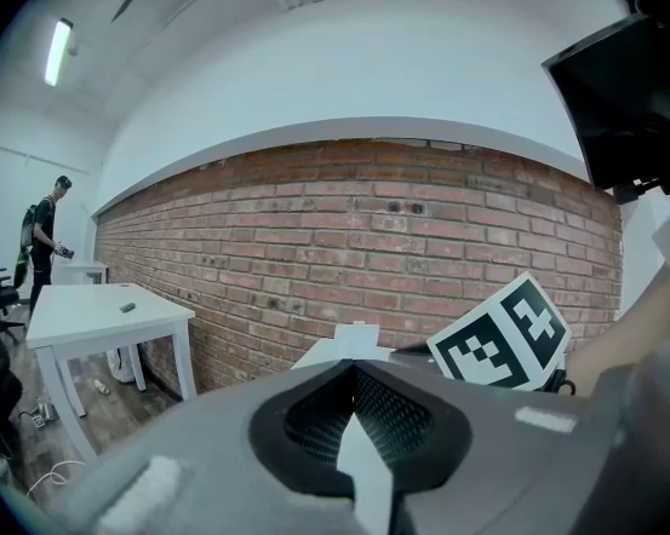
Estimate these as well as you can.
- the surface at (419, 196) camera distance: 0.499 metres
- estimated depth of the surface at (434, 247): 0.483 metres
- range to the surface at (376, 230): 0.533 metres
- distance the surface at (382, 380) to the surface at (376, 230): 0.495 metres
